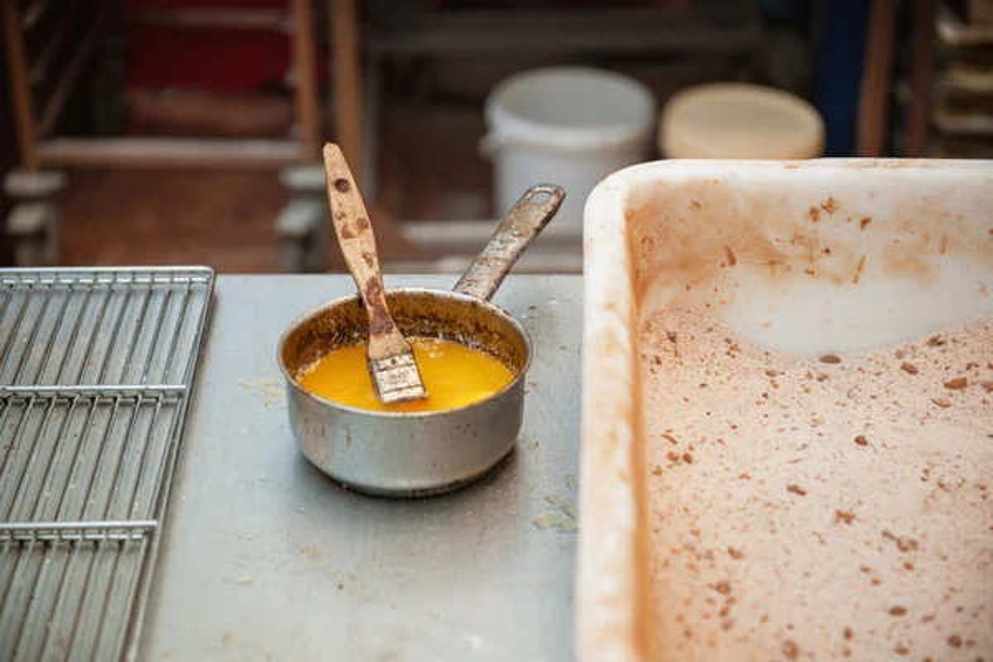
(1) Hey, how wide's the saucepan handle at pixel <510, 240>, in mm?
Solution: 23 millimeters.
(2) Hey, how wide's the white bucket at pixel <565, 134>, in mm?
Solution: 241 millimeters.
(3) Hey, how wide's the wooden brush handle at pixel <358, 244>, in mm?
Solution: 23 millimeters.
